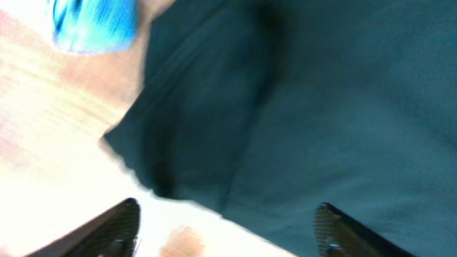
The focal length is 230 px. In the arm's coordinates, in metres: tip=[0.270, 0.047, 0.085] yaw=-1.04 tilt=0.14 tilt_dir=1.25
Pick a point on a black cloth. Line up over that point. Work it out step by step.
Black cloth: at (290, 116)
Where the gripper would land: (239, 130)
Offset right in the image ≈ 0.039 m
Offset up in the image ≈ 0.013 m
Image right, in the arm's axes = (cos(yaw), sin(yaw)) = (cos(-1.04), sin(-1.04)) = (0.506, -0.862)
Image up, in the arm's axes = (-sin(yaw), cos(yaw)) = (0.862, 0.506)
Move = offset right × image right + offset up × image up = 0.039 × (0.506, -0.862) + 0.013 × (0.862, 0.506) = (0.031, -0.027) m
Goal = tip + move = (0.270, 0.047) + (0.031, -0.027) = (0.301, 0.020) m
Distance to move = √(0.031² + (-0.027)²) = 0.041 m
Lined up before moving (within 0.02 m)? 0.041 ≥ 0.02, so no
